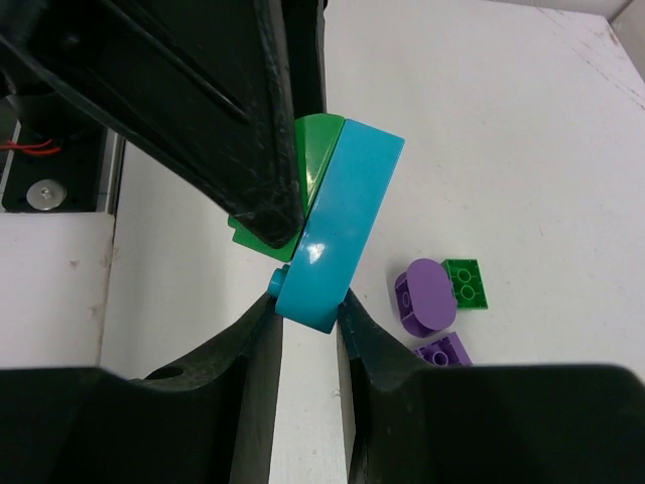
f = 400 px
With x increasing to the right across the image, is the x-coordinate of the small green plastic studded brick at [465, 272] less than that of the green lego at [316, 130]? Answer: no
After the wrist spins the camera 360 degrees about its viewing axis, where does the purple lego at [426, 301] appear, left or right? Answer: right
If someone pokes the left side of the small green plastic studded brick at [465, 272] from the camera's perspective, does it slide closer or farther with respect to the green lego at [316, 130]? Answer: farther
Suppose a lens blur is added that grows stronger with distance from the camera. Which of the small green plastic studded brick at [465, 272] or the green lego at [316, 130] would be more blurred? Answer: the small green plastic studded brick
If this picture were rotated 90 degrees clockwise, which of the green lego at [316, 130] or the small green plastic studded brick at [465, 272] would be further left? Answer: the small green plastic studded brick
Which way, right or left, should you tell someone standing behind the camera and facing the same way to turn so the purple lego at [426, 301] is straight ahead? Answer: right
